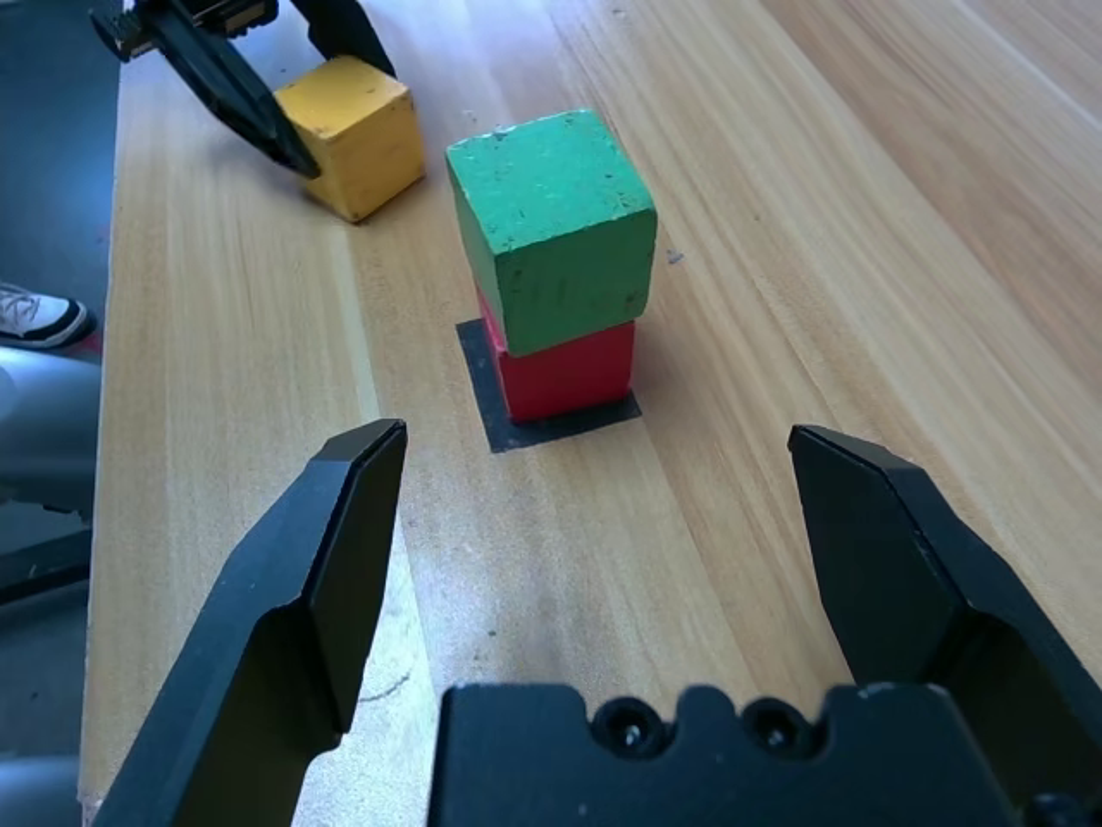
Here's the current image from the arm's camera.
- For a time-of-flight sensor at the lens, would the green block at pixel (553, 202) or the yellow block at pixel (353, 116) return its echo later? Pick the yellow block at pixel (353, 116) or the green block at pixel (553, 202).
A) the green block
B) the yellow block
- B
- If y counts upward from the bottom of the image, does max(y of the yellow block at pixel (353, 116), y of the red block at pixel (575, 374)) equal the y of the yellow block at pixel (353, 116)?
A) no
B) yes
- B
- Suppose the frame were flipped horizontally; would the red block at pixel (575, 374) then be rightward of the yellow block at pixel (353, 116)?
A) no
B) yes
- A
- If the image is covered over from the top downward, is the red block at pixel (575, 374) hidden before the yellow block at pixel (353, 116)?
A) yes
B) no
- B
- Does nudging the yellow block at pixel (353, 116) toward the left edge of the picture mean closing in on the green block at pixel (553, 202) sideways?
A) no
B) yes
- A
